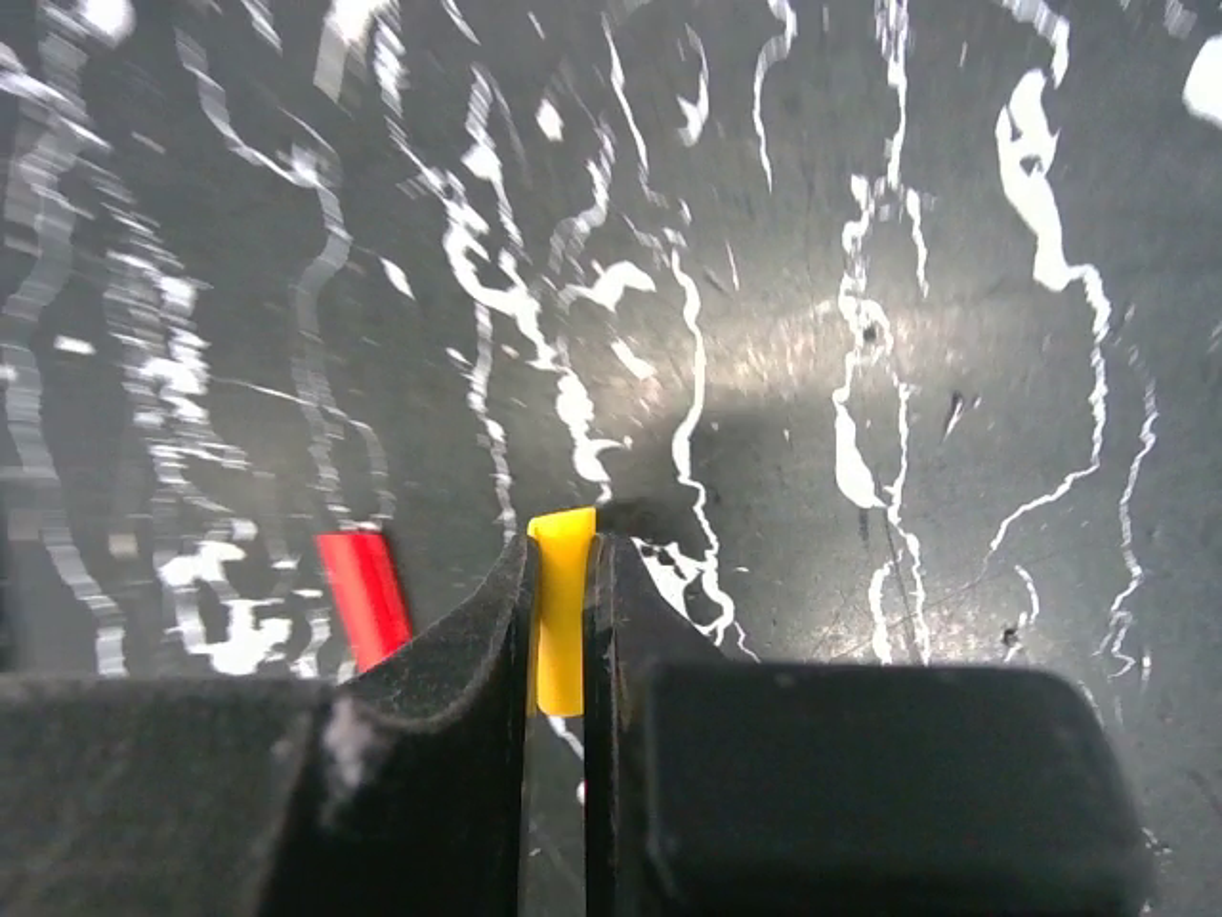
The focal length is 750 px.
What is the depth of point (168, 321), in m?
0.216
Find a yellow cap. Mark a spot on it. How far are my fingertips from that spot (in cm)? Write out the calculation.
Where the fingertips would meet: at (571, 550), depth ~ 14.9 cm
Yellow cap: at (562, 535), depth ~ 14.3 cm
Ahead = object depth - fingertip depth = 14.3 - 14.9 = -0.6 cm
Right of the fingertips ~ -0.1 cm
Down from the fingertips ~ -0.3 cm
Total distance = sqrt(ahead**2 + right**2 + down**2) = sqrt((-0.6)**2 + (-0.1)**2 + (-0.3)**2) = 0.7 cm
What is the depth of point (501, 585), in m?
0.111
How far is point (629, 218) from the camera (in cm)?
20.0
